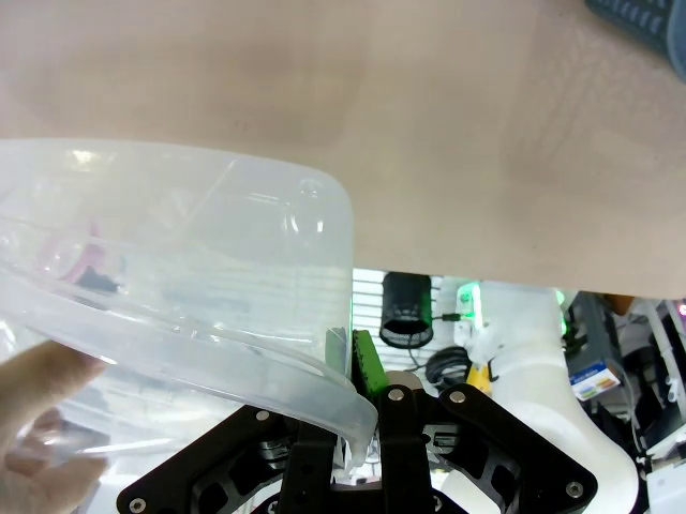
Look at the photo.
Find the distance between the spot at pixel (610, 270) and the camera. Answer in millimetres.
Its depth is about 363 millimetres.
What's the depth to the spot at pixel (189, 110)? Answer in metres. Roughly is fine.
The camera is 0.29 metres from the spot at pixel (189, 110).
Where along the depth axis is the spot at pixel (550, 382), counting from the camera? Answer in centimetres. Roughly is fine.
Somewhere near 41 centimetres.
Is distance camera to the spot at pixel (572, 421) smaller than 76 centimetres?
yes
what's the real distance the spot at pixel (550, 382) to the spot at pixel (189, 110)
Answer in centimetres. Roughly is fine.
Around 48 centimetres.
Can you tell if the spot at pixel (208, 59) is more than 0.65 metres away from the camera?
no
